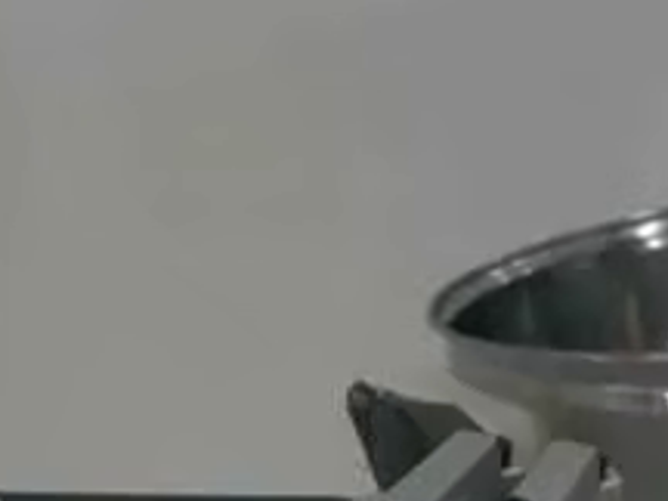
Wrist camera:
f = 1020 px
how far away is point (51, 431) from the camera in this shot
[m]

0.71

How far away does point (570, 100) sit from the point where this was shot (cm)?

76

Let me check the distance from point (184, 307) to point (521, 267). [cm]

27

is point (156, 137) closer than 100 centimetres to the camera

Yes.

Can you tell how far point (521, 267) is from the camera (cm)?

53

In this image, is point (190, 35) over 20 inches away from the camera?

Yes.

